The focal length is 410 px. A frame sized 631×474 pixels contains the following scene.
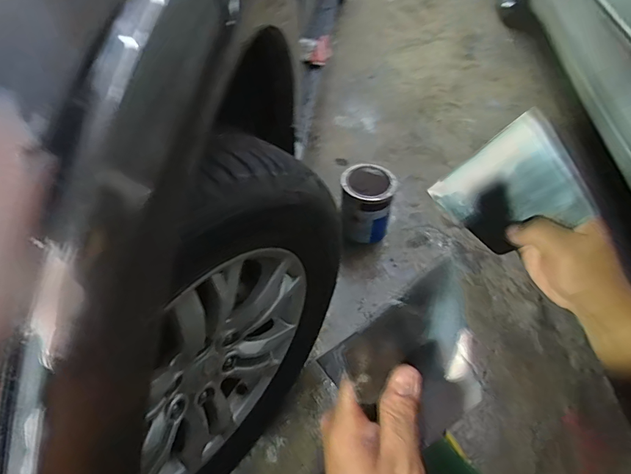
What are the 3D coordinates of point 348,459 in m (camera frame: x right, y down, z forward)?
(0.020, 0.136, 0.254)

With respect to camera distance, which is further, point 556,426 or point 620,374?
point 556,426

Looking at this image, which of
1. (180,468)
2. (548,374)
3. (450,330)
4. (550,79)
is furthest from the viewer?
(550,79)

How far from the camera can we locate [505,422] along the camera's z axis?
100.1 cm

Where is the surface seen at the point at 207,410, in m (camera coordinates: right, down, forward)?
(-0.196, 0.314, 0.753)

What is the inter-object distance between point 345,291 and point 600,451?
706 mm

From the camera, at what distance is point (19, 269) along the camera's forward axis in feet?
0.586

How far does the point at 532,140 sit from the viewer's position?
0.319m

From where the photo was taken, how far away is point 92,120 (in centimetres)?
20.9

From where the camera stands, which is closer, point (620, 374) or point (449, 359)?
point (449, 359)

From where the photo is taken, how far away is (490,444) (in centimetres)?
98.1

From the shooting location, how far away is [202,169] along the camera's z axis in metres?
0.476

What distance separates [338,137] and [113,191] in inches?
58.55

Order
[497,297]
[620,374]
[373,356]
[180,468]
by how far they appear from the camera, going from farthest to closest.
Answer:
1. [497,297]
2. [180,468]
3. [620,374]
4. [373,356]

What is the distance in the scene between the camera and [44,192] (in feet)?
0.615

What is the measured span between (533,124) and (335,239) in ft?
1.566

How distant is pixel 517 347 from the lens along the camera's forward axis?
1.132 metres

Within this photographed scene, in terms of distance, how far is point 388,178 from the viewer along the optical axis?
1302 millimetres

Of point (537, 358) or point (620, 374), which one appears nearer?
point (620, 374)

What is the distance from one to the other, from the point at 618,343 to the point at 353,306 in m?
0.859

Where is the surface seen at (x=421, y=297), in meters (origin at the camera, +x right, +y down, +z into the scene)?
(0.068, 0.038, 0.264)

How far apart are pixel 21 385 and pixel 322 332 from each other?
98.1cm

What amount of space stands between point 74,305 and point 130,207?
253 millimetres
